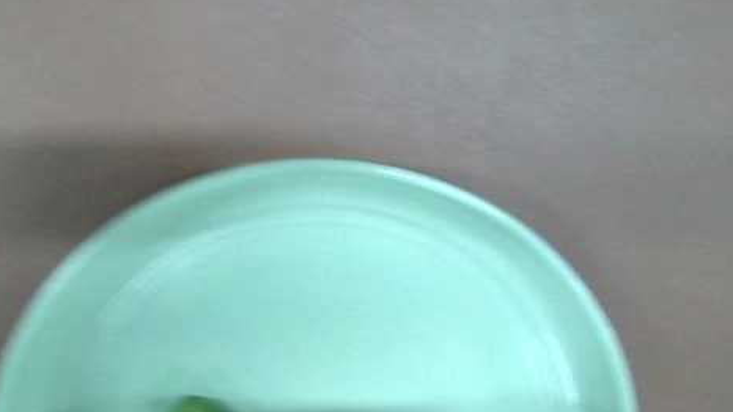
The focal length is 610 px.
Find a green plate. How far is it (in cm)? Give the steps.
Location: (414, 362)
Endpoints: (2, 362), (629, 378)
Size in the image = sqrt((629 - 2)^2 + (378 - 362)^2) = 627 px
True size: about 18.2 cm
Depth = focal length * true size / size in the image = 610 * 18.2 / 627 = 17.7 cm
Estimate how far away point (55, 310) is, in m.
0.174
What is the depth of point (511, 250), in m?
0.172
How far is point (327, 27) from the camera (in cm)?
17.5
